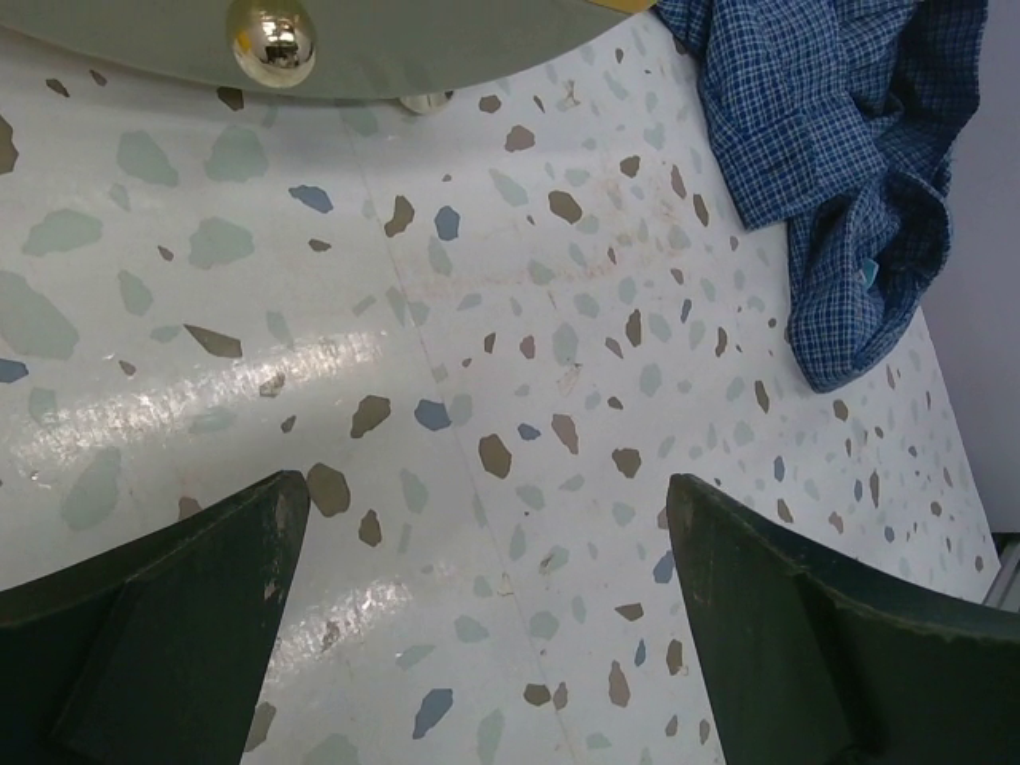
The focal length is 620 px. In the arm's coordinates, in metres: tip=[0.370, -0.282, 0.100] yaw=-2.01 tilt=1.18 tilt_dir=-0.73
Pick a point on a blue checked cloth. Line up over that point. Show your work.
Blue checked cloth: pixel (840, 102)
Where the gripper would land: (351, 507)
Gap right in the picture ≈ 0.300 m
Gap up in the picture ≈ 0.272 m
Picture right, in the arm's axes = (cos(yaw), sin(yaw)) = (cos(-2.01), sin(-2.01)) = (-0.425, -0.905)
Picture up, in the arm's axes = (-sin(yaw), cos(yaw)) = (0.905, -0.425)
Move = gap right × picture right + gap up × picture up = 0.300 × (-0.425, -0.905) + 0.272 × (0.905, -0.425) = (0.119, -0.387) m
Target = tip + move = (0.370, -0.282) + (0.119, -0.387) = (0.489, -0.669) m
Distance to move = √(0.119² + (-0.387)²) = 0.405 m
Lined up to begin with (within 0.02 m)? 0.405 ≥ 0.02, so no
